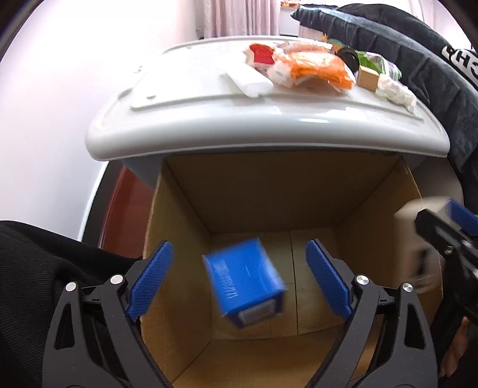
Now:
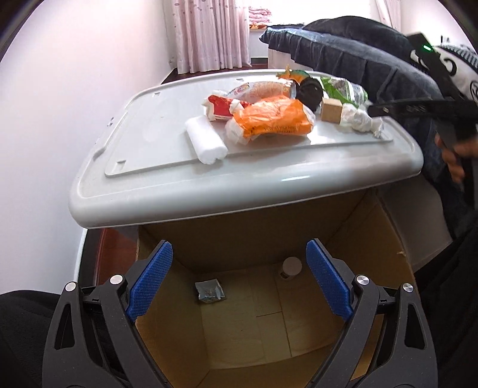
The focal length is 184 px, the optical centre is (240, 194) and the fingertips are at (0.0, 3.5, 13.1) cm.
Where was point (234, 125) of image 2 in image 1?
[280, 66]
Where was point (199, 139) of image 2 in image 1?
[241, 76]
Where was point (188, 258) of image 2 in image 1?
[207, 212]
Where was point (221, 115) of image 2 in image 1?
[262, 63]
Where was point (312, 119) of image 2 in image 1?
[353, 77]
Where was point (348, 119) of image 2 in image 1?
[384, 87]
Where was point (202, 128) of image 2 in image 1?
[244, 68]
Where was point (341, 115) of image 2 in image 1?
[377, 82]
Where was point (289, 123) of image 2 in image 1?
[334, 73]
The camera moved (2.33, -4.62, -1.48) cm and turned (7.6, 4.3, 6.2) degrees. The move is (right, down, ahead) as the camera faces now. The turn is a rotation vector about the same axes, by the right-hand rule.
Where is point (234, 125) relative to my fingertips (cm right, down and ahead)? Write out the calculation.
Match in image 1: (280, 66)
Lens distortion: too large to triangulate
Estimated depth ≈ 20.6 cm
Right of the camera ≈ -0.7 cm
Down from the camera ≈ -8.2 cm
Offset = (right, down, depth) − fingertips = (-0.7, -8.2, 20.6) − (0.0, 3.5, 13.1) = (-0.7, -11.7, 7.5) cm
Would closing now pinch that exact spot? no
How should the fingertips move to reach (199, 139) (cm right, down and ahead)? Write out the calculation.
Match in image 1: (241, 76)
Lens distortion: too large to triangulate
Estimated depth ≈ 21.8 cm
Right of the camera ≈ -5.1 cm
Down from the camera ≈ -6.9 cm
Offset = (right, down, depth) − fingertips = (-5.1, -6.9, 21.8) − (0.0, 3.5, 13.1) = (-5.1, -10.4, 8.7) cm
Would closing now pinch that exact spot? no
